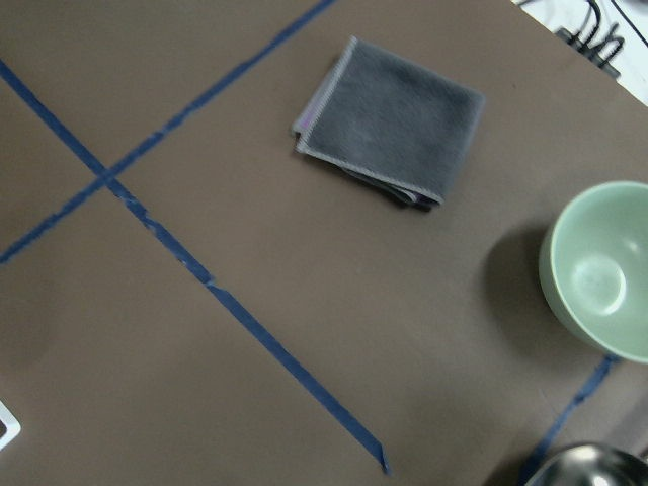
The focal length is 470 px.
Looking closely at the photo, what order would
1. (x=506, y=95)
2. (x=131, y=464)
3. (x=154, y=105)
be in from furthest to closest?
(x=506, y=95)
(x=154, y=105)
(x=131, y=464)

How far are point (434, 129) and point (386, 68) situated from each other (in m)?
0.069

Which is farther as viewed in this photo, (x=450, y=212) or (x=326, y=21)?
(x=326, y=21)

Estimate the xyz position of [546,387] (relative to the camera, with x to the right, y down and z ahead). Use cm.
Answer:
(16.9, 11.2, 35.8)

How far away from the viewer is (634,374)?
36.5 cm

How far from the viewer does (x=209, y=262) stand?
0.363 m

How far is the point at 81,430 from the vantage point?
326 millimetres

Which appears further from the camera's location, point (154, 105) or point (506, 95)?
point (506, 95)

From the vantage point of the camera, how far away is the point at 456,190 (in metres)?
0.395

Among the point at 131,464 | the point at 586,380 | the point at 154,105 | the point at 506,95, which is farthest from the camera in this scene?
the point at 506,95

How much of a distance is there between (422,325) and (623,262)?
170 mm

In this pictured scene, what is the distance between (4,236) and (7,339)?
3.10 inches

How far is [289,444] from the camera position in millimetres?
334

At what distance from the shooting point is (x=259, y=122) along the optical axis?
397 mm

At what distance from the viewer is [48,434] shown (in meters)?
0.324

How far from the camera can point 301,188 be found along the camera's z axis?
385 mm

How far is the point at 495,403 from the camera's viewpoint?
0.352 m

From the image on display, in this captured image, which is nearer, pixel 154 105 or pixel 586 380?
pixel 586 380

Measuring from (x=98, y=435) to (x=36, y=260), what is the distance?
138 mm

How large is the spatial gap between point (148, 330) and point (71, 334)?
0.055 metres

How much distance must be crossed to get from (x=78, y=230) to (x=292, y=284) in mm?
170

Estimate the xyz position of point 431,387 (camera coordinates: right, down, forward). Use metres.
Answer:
(0.080, 0.110, 0.352)

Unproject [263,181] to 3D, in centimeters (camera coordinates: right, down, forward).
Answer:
(-5.0, -4.9, 38.4)
